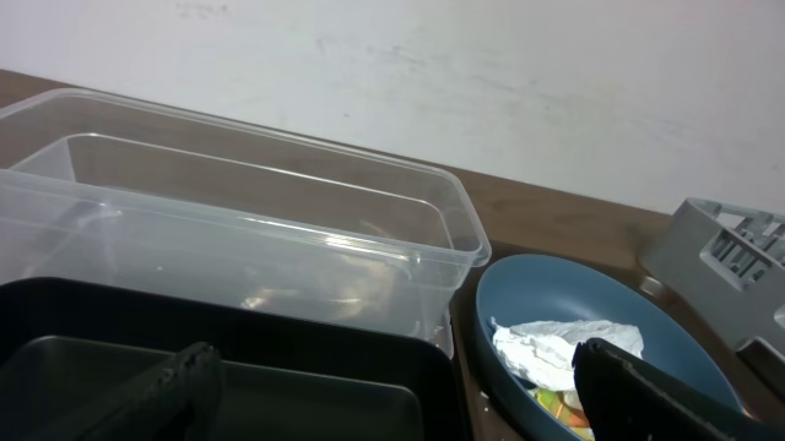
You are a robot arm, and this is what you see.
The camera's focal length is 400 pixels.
Does the dark-blue bowl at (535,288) appear on the left or right relative to the tool tip?
right
Along the approach axis, how far is the dark-blue bowl ahead of the jaws (centimetres)?
24.0
